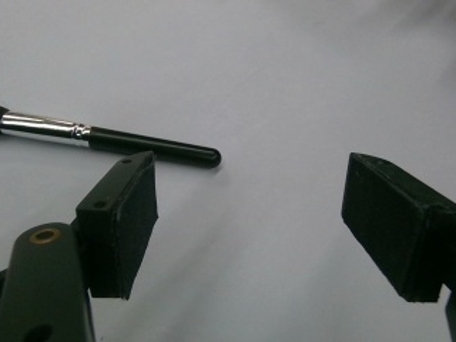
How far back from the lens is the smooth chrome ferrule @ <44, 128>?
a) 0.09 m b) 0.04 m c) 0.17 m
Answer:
c)
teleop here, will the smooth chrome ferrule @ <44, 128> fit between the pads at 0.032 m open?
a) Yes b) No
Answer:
a)
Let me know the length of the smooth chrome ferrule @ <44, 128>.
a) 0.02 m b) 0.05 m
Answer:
b)
